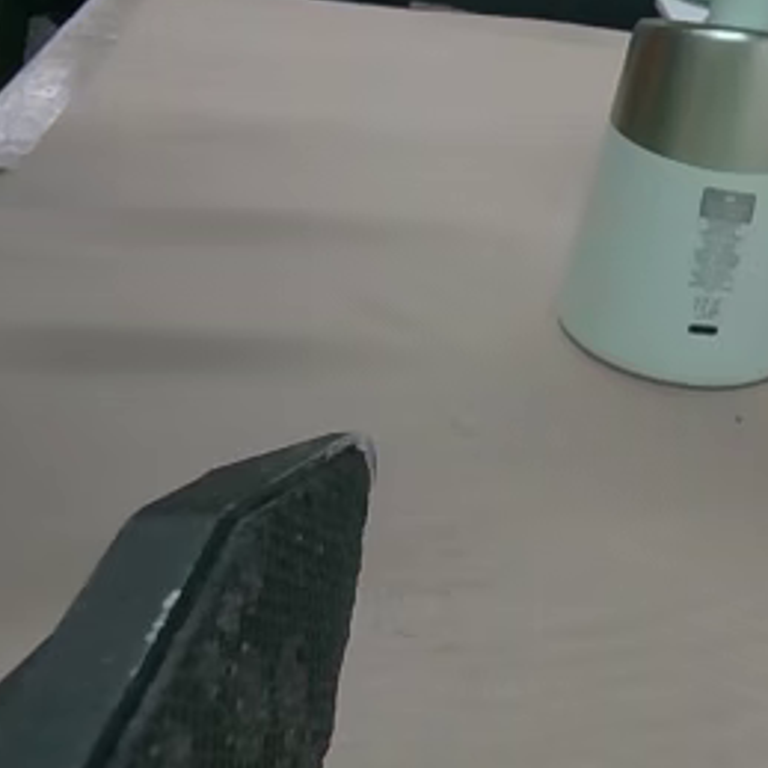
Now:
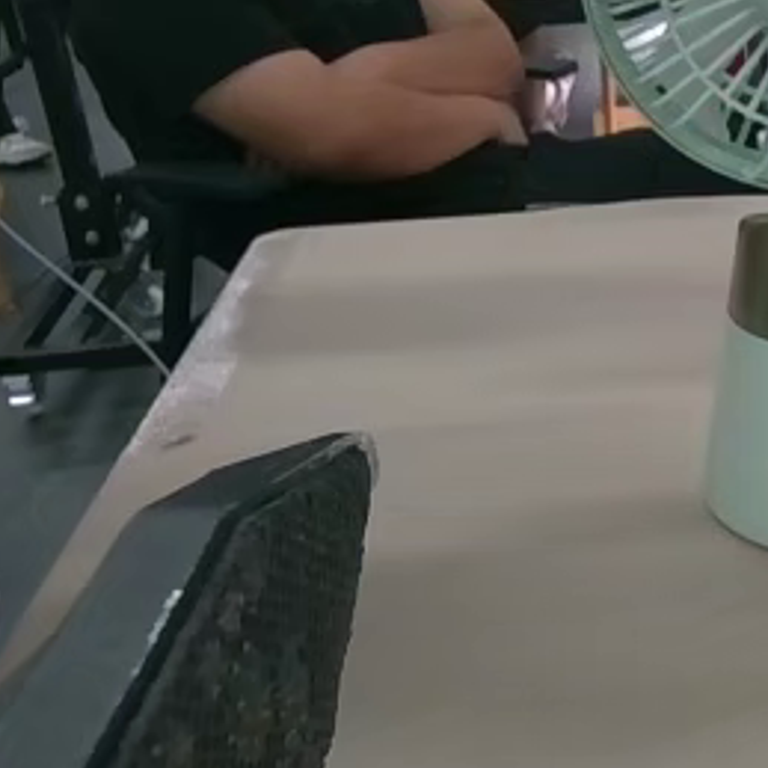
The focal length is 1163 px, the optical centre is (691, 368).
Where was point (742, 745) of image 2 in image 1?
[562, 543]
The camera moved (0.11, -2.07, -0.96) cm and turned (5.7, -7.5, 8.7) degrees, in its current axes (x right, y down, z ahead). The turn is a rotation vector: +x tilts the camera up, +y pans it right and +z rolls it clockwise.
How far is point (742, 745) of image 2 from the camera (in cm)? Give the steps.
Same point in image 1: (562, 543)
Lens distortion: small
Corrected for the turn = (562, 543) rotated by (-5.7, 7.5, -8.7) degrees = (750, 668)
Shift in y = 668 - 745 = -77 px
Pixels from centre = 668 - 368 = 300 px
Depth = (focal length · move down - pixels from centre · move ahead) / shift = (1163 · (-2.07) - 300 · (-0.96)) / (-77) = (-2407.41 - (-288)) / (-77) = -2119.41 / (-77) = 27.5 cm
